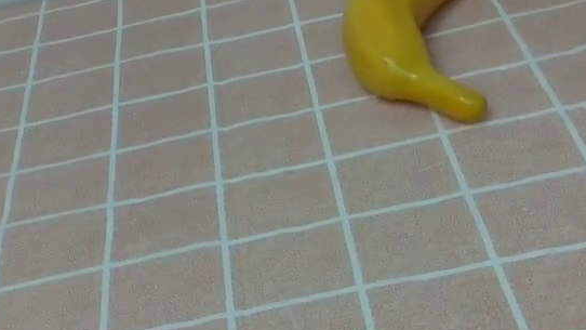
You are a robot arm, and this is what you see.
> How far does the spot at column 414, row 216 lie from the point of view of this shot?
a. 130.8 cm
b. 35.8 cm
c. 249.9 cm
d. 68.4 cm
b
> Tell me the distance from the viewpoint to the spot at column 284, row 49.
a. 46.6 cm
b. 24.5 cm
a
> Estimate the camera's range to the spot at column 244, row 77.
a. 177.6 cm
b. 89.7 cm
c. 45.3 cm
c
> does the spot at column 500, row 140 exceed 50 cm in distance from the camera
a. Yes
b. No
b
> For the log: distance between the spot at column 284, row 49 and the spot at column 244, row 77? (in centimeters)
2.7 cm
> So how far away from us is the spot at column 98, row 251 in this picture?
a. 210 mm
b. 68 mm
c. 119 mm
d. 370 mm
d
